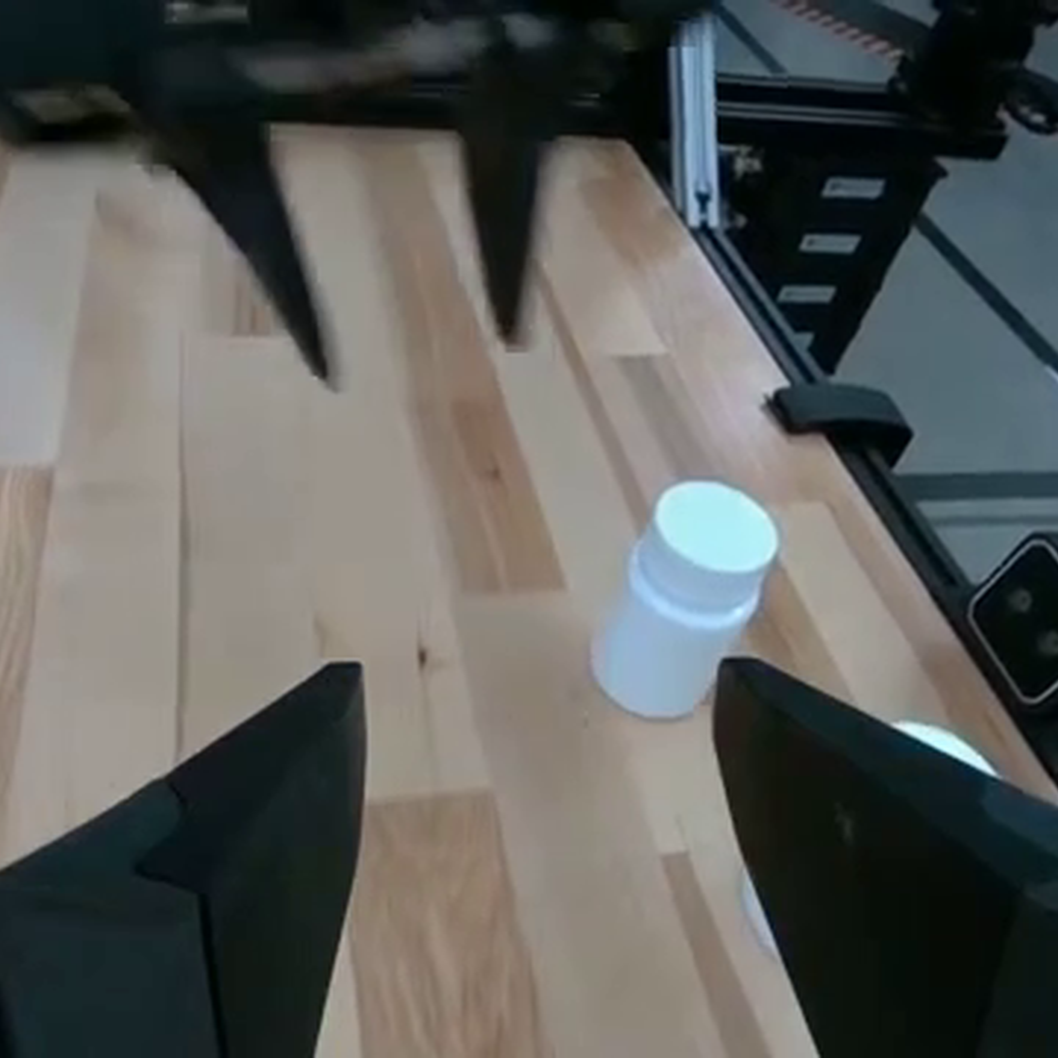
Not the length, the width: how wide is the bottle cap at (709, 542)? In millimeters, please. Roughly 34 mm.
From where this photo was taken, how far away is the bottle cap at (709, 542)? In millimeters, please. Estimated at 262 mm.
